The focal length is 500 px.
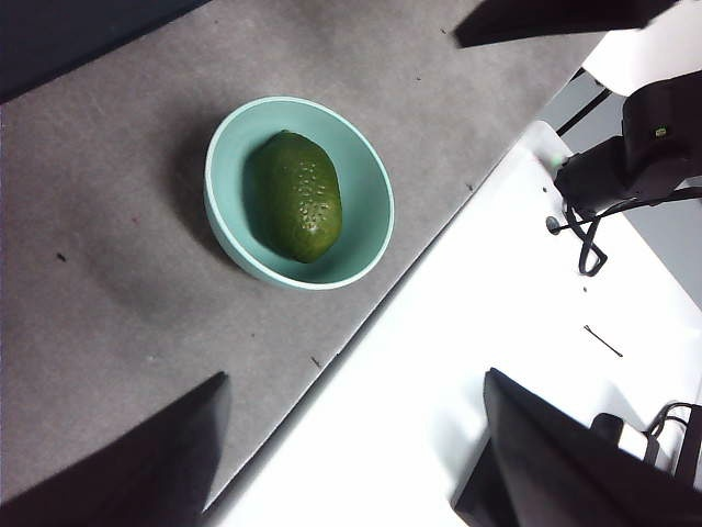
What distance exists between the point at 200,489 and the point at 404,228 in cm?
30.8

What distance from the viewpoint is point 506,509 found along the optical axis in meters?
0.354

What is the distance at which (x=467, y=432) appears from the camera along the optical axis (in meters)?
0.373

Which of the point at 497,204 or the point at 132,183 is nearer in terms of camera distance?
the point at 132,183

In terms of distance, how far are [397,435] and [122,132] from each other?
26.3cm

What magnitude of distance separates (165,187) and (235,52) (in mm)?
121

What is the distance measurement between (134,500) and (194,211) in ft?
0.832

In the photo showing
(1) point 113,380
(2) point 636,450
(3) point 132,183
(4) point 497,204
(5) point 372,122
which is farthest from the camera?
(4) point 497,204

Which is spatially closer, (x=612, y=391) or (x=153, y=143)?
(x=153, y=143)

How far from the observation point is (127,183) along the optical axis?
29.6 cm

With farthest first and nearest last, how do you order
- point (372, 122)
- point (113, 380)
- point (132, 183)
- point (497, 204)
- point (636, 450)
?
1. point (497, 204)
2. point (372, 122)
3. point (636, 450)
4. point (132, 183)
5. point (113, 380)

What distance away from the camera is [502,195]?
46.4cm

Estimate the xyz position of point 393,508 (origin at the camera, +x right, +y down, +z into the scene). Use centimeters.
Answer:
(2.2, 16.0, 32.6)

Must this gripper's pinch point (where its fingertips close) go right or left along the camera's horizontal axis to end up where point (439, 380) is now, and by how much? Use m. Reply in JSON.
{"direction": "right", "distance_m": 0.059}

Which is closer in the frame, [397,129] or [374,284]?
[374,284]

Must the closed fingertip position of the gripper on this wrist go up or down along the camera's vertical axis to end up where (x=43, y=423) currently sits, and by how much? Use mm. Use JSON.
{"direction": "down", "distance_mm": 48}

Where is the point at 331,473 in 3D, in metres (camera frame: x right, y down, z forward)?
(-0.017, 0.131, 0.312)

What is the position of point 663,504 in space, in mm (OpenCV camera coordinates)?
(42, 33, 68)

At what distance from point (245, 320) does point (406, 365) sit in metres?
0.123

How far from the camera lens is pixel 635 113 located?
0.402 meters

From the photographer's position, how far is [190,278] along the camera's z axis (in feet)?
0.984

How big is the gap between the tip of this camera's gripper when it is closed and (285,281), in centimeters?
15.2

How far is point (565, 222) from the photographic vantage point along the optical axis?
0.495 m

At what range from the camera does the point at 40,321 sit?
255mm

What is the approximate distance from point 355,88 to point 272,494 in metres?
0.306

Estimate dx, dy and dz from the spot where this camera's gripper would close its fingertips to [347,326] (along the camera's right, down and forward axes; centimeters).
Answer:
(-0.9, 1.4, 22.3)

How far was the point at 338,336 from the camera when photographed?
34.0cm
